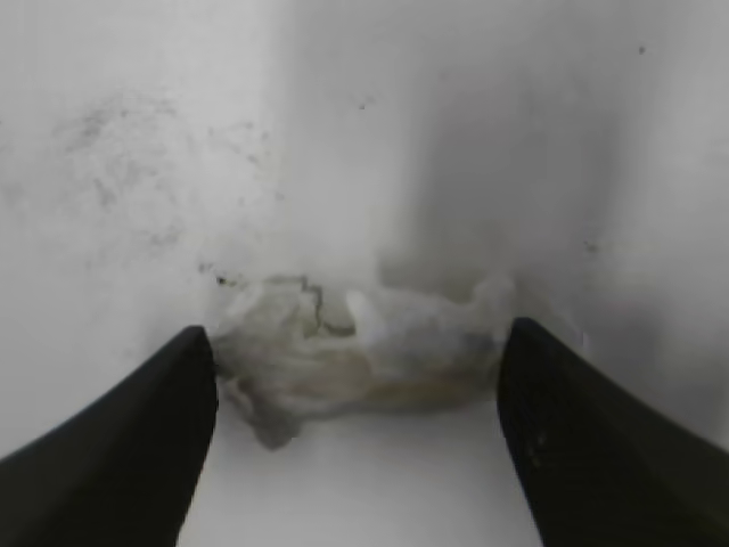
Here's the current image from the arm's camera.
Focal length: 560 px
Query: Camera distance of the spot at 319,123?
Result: The distance between the camera and the spot at 319,123 comes out to 0.120 meters.
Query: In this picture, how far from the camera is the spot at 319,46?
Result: In camera coordinates, the spot at 319,46 has a depth of 0.116 meters.
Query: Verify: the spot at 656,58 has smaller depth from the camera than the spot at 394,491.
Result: Yes.
